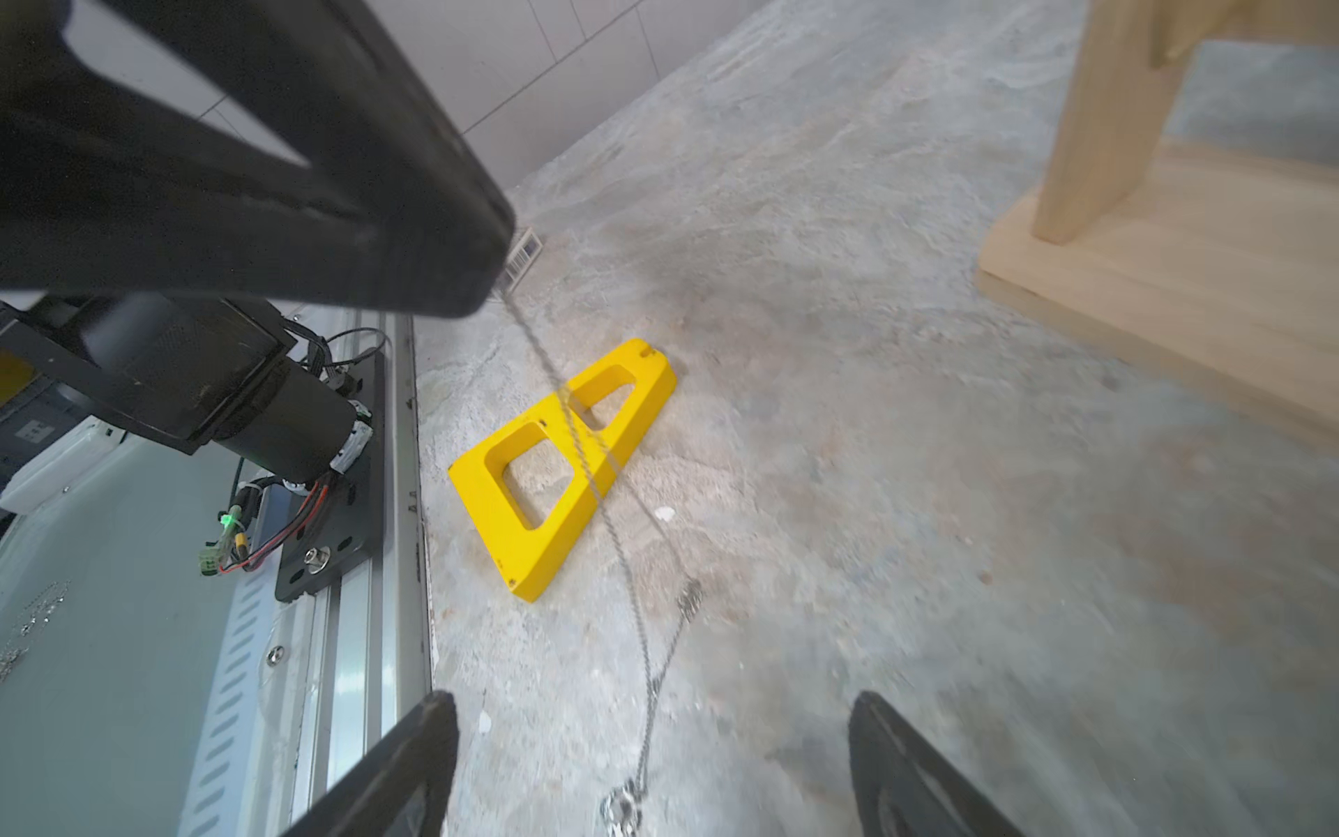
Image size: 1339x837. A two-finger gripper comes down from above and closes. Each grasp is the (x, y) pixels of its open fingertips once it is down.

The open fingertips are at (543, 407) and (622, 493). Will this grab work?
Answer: Yes

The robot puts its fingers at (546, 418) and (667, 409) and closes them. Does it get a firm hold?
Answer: No

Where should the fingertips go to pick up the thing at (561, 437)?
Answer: [[561, 469], [680, 362]]

